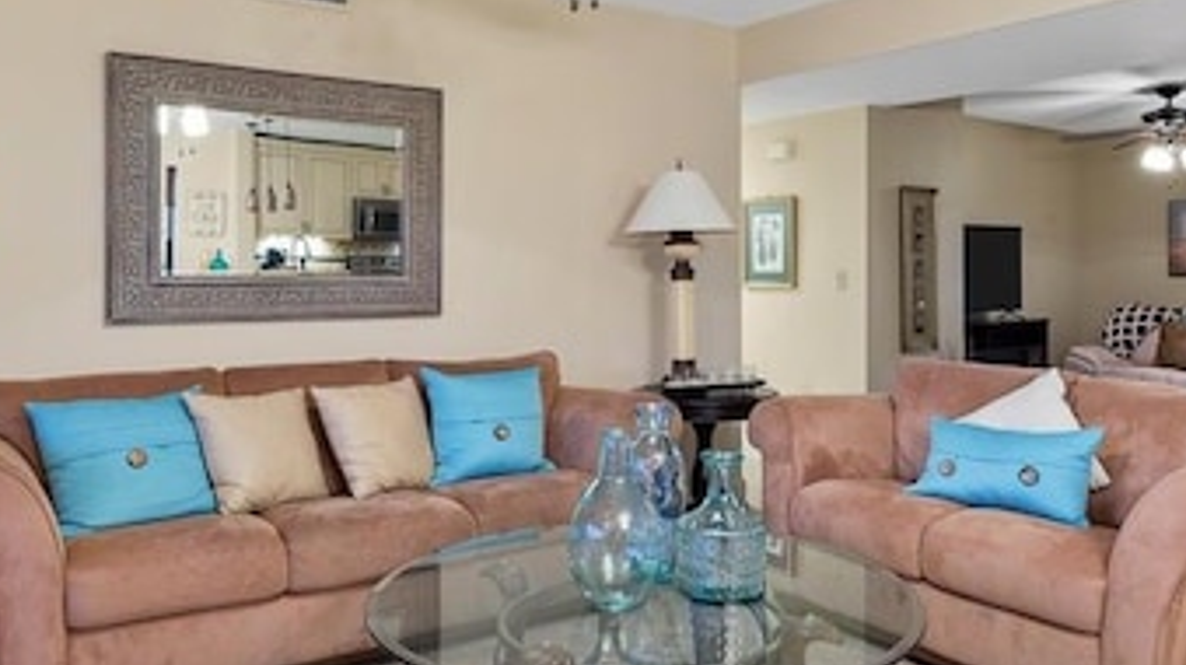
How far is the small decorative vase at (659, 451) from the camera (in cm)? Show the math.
Edge pixels: (650, 400), (671, 518)
True span: about 27.5 cm
Span in pixels = sqrt((671 - 650)^2 + (518 - 400)^2) = 120 px
Focal length: about 1070 px
Distance from the camera = focal length * true span / span in pixels = 1070 * 27.5 / 120 = 245.2 cm
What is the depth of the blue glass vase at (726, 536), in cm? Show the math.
Edge pixels: (721, 448), (720, 605)
True span: about 34.5 cm
Span in pixels = sqrt((721 - 720)^2 + (605 - 448)^2) = 157 px
Distance from the camera = focal length * true span / span in pixels = 1070 * 34.5 / 157 = 235.1 cm
